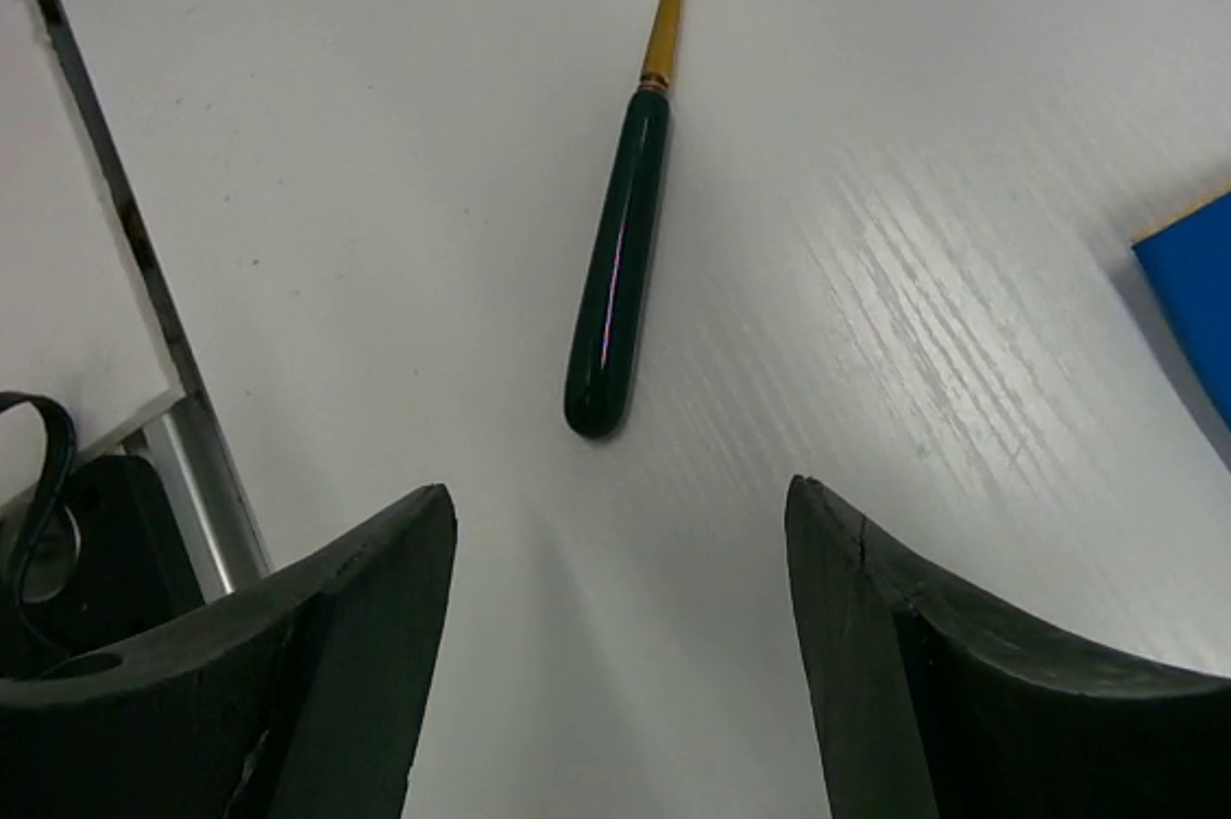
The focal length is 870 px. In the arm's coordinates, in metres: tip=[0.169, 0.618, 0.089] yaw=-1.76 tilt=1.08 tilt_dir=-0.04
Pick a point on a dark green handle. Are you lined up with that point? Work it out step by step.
Dark green handle: at (617, 273)
Going straight down, the gripper lands at: (690, 511)
Gap right in the picture ≈ -0.012 m
Gap up in the picture ≈ 0.054 m
Picture right, in the arm's axes = (cos(yaw), sin(yaw)) = (cos(-1.76), sin(-1.76)) = (-0.188, -0.982)
Picture up, in the arm's axes = (-sin(yaw), cos(yaw)) = (0.982, -0.188)
Move = gap right × picture right + gap up × picture up = -0.012 × (-0.188, -0.982) + 0.054 × (0.982, -0.188) = (0.055, 0.002) m
New position = tip + move = (0.169, 0.618) + (0.055, 0.002) = (0.224, 0.620) m
Distance to move = √(0.055² + 0.002²) = 0.055 m
Lined up (within 0.02 m)? 0.055 ≥ 0.02, so no
